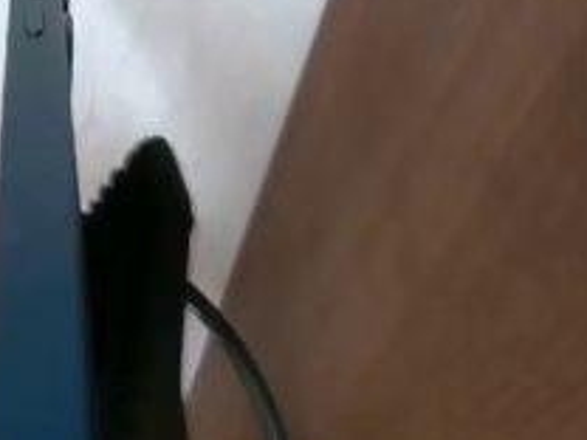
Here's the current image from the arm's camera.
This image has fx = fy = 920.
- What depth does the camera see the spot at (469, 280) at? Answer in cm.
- About 46.1 cm
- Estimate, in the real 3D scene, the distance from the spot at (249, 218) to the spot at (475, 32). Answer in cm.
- About 29.4 cm
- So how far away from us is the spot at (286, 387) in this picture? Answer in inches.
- About 26.6 in
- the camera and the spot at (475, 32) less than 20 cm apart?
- No
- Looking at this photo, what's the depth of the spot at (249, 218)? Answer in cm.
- About 68.3 cm
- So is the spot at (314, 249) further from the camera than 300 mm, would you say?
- Yes
